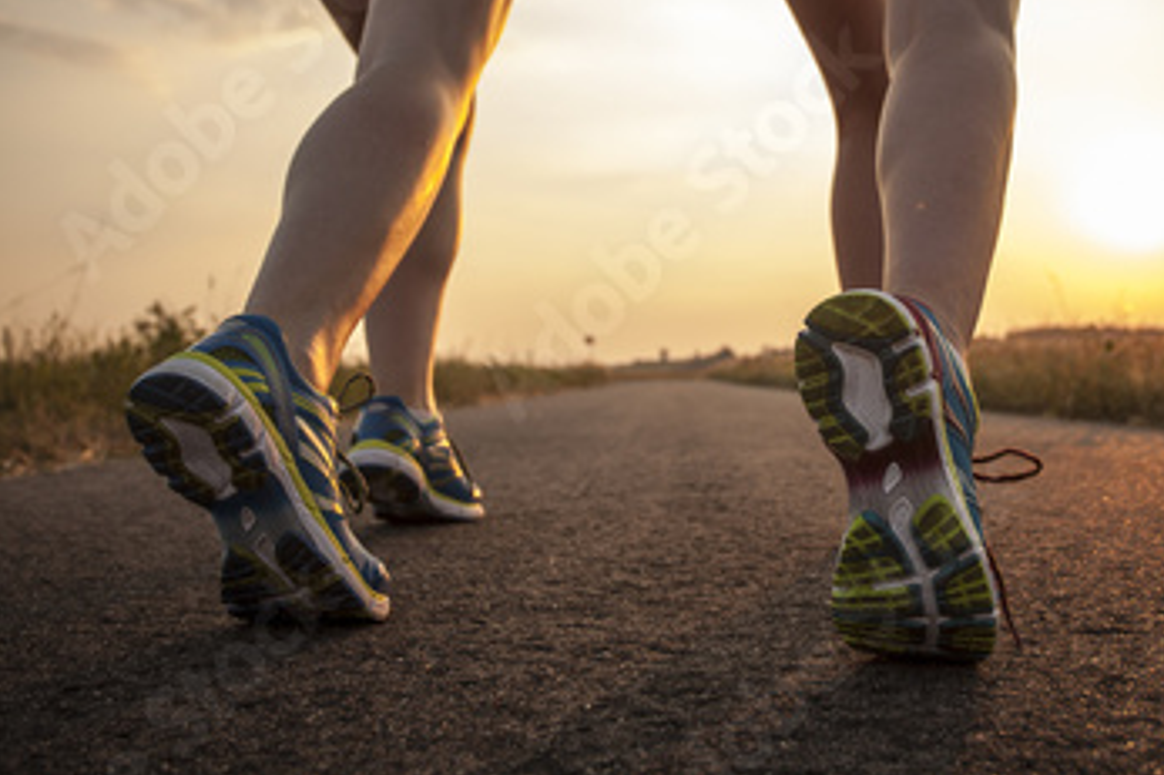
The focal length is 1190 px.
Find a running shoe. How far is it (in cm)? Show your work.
Position in the image: (900, 481)
Edges: (863, 293), (940, 659)
Apparent size = √((940 − 863)² + (659 − 293)²) = 374 px
Real size ≈ 25.4 cm
Distance from the camera = focal length × real size / apparent size = 1190 × 25.4 / 374 = 80.8 cm
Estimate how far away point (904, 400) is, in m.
0.805
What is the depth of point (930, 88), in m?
0.974
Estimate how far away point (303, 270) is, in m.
0.963
